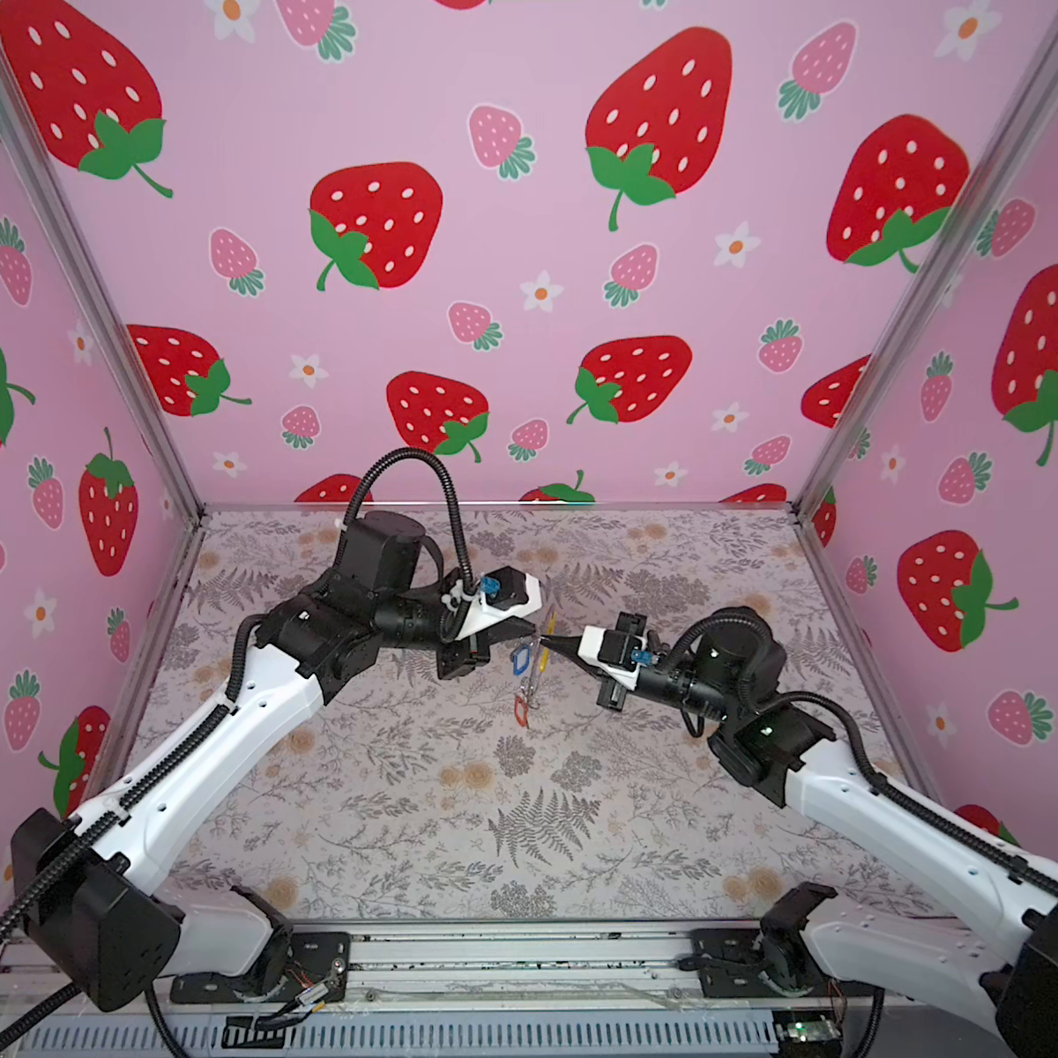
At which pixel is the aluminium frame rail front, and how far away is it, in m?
(664, 989), 0.751 m
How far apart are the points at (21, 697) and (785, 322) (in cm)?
119.4
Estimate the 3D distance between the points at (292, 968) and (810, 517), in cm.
117.1
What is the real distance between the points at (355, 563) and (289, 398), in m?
0.639
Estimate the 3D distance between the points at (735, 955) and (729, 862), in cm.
10.8
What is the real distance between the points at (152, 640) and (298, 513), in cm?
34.4
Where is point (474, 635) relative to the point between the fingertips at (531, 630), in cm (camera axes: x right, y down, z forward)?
-6.1, -0.3, -7.5
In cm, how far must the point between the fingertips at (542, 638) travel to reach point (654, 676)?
12.5
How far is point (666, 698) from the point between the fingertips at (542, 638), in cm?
14.1
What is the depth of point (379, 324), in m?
0.985
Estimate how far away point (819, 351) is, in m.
1.038
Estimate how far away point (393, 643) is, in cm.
60.5
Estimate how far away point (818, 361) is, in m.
1.053
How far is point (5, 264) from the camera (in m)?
0.778
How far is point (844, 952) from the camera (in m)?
0.605
